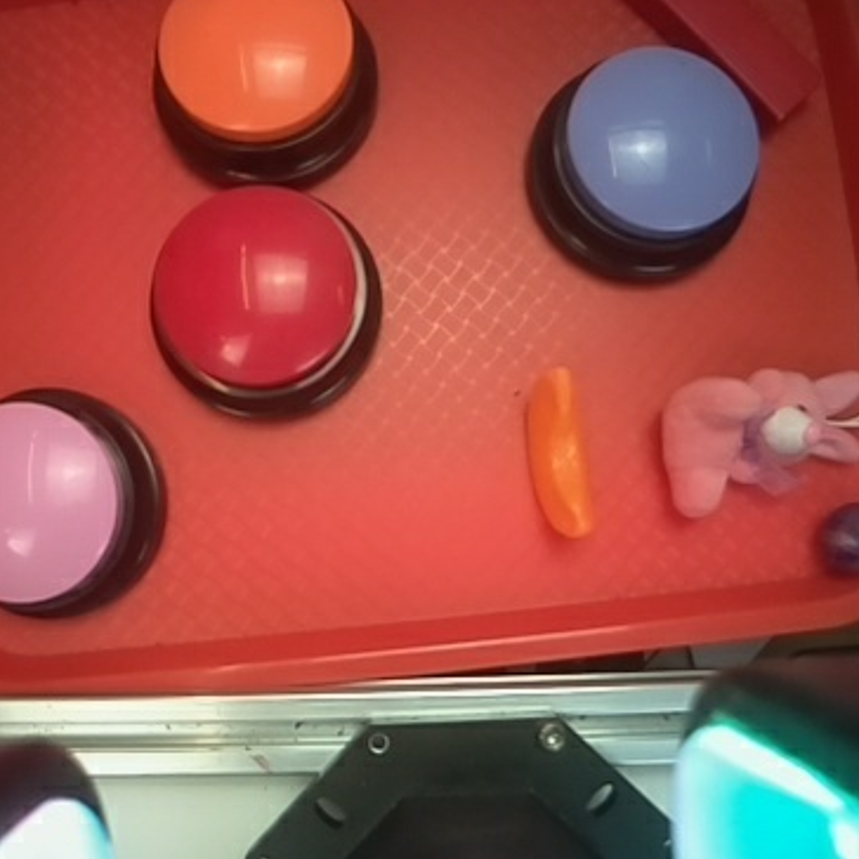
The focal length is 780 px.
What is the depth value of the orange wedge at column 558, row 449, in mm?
The camera is 281 millimeters from the orange wedge at column 558, row 449.
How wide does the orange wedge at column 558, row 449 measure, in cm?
2 centimeters, roughly.
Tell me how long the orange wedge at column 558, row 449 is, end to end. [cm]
It's 6 centimeters long.
